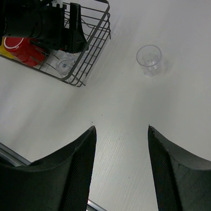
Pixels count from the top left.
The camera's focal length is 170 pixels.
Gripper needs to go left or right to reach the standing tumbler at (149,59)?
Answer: Hmm, right.
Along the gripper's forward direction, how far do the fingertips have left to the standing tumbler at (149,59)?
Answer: Still 336 mm.
